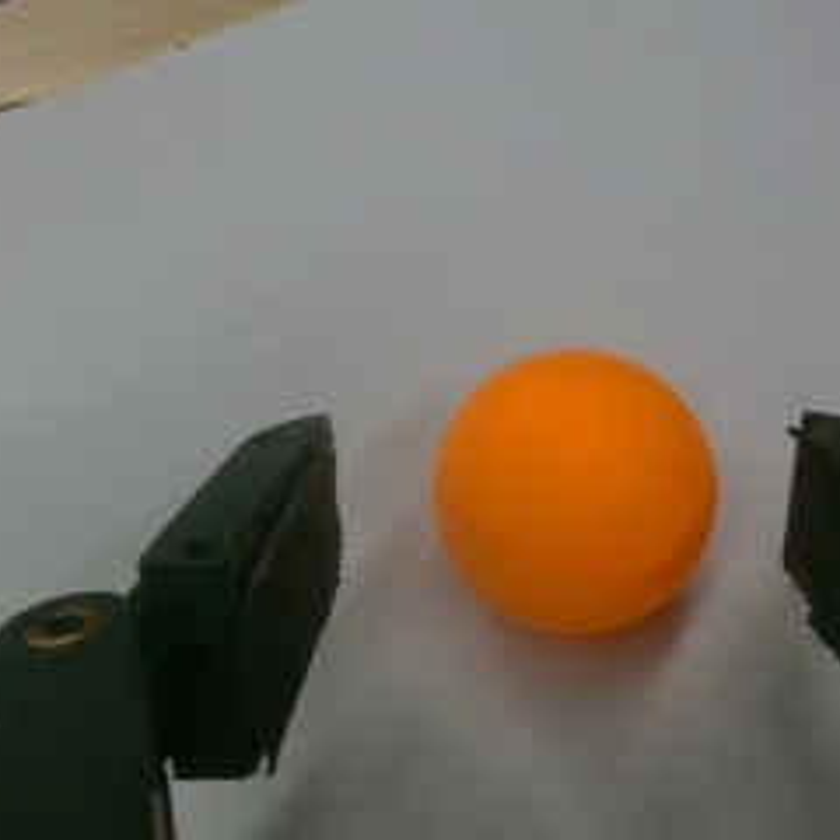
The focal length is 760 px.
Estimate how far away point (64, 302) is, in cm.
15.1
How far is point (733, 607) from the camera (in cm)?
12.0
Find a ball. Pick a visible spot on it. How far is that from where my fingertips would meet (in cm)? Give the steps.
Where the fingertips would meet: pixel (555, 470), depth: about 11.4 cm
Ball: pixel (572, 484), depth: about 9.3 cm
Forward = object depth - fingertip depth = 9.3 - 11.4 = -2.1 cm
Right of the fingertips: about 0.0 cm
Down from the fingertips: about 0.0 cm
Distance = sqrt(forward^2 + right^2 + down^2) = sqrt((-2.1)^2 + 0.0^2 + 0.0^2) = 2.1 cm
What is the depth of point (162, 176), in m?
0.177
